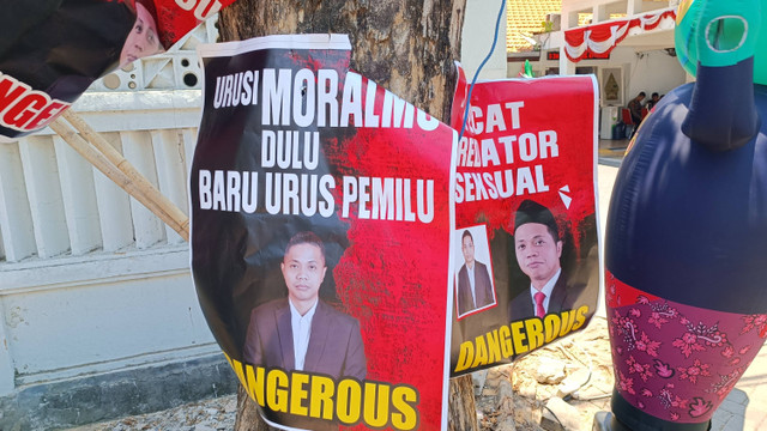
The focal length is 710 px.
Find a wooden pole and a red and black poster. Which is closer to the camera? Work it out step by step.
Wooden pole: at (121, 171), depth ≈ 152.3 cm
Red and black poster: at (523, 217), depth ≈ 137.4 cm
Depths: 137.4 < 152.3
Closer to the camera: red and black poster
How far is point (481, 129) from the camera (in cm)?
135.3
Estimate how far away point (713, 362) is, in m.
1.439
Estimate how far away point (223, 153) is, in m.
1.148
